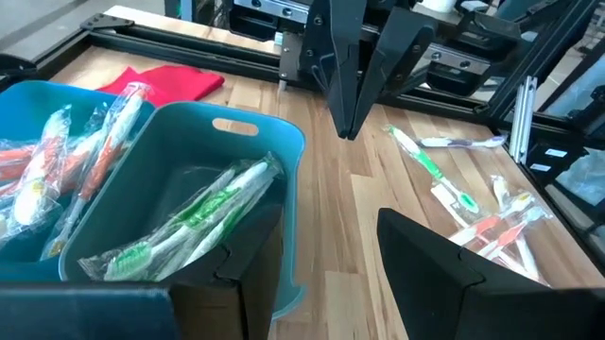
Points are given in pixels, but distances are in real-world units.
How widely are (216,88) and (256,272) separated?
0.454 metres

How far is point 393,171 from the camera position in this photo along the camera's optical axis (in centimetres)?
42.9

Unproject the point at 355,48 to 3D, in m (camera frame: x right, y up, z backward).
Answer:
(0.028, 0.068, -0.167)

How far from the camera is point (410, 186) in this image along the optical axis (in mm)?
413

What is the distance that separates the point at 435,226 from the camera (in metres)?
0.368

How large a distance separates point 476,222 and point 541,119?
42.7cm

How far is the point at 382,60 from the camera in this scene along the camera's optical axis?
0.169 meters

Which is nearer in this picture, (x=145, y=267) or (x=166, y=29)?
(x=145, y=267)

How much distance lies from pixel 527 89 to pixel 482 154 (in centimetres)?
14.5

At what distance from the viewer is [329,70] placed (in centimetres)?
18.9

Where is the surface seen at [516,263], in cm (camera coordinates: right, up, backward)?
(24.3, -10.4, -34.7)

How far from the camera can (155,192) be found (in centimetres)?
28.9

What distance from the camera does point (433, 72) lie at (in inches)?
8.64

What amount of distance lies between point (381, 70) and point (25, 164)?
0.857 feet

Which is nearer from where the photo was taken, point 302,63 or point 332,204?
point 302,63

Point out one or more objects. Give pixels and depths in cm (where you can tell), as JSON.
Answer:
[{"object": "blue bin", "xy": [28, 94], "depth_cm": 28.7}, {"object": "teal bin", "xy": [285, 190]}]

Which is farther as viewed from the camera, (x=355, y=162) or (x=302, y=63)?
(x=355, y=162)

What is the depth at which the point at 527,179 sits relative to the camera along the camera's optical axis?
1.621 ft
